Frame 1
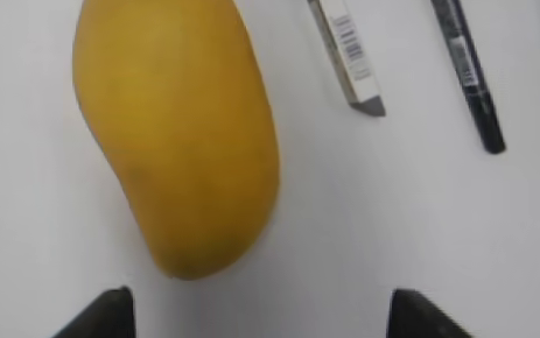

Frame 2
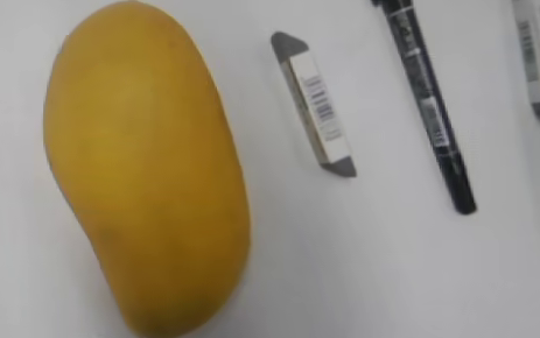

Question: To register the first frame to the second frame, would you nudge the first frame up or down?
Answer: down

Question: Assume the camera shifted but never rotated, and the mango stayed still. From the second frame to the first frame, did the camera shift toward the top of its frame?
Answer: no

